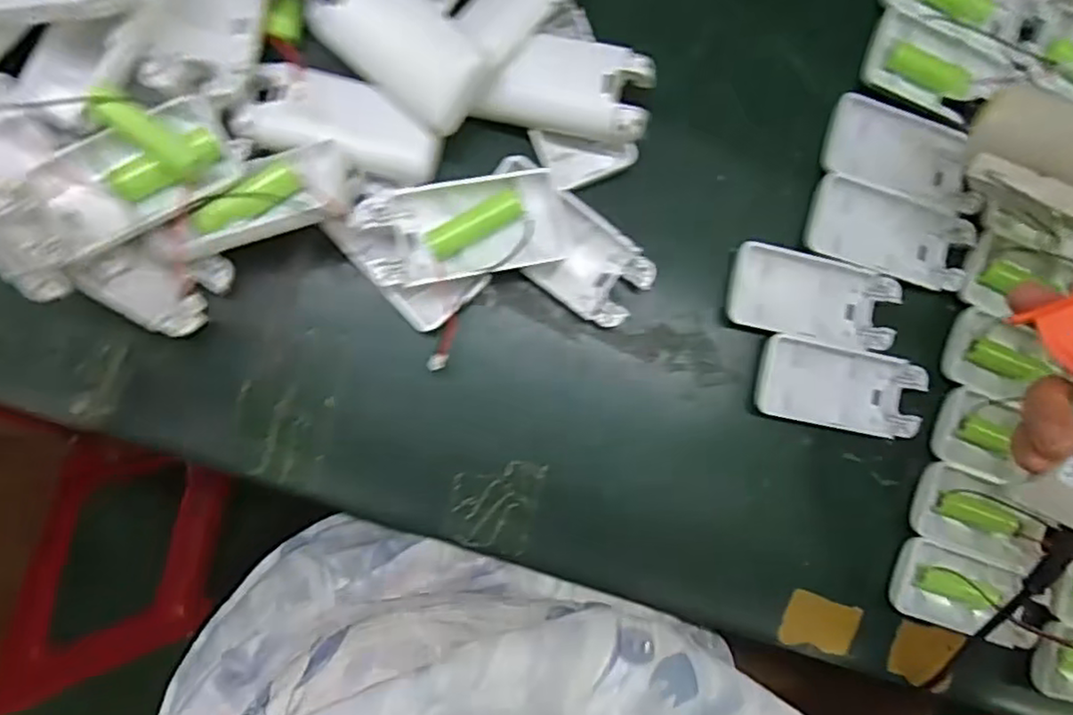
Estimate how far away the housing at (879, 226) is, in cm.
37.0
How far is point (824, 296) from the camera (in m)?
0.35
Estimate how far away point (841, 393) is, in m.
0.36
